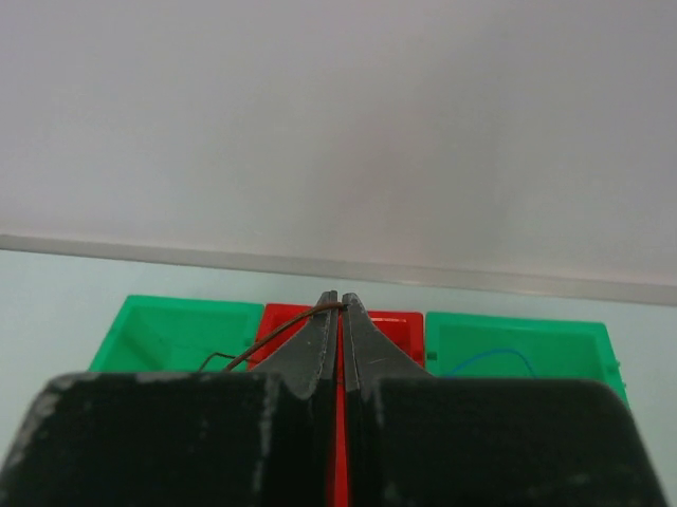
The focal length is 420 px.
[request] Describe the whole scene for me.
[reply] A dark two-jaw gripper points at a row of bins on a pale surface, with a plain light wall or panel behind. The middle bin is red and the ones on either side are green. The jaw tips are together at a brown cable-like strand, and a thin blue strand shows in the right bin.
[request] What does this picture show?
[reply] A gripper's view of a brown cord-like strand at its fingertips, over a red bin flanked by two green ones.
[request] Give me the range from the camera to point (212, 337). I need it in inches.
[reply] 13.9 in
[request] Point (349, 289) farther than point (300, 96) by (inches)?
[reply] 4.6 in
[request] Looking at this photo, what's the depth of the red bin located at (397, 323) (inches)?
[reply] 11.9 in
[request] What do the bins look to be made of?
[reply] They look like molded plastic.
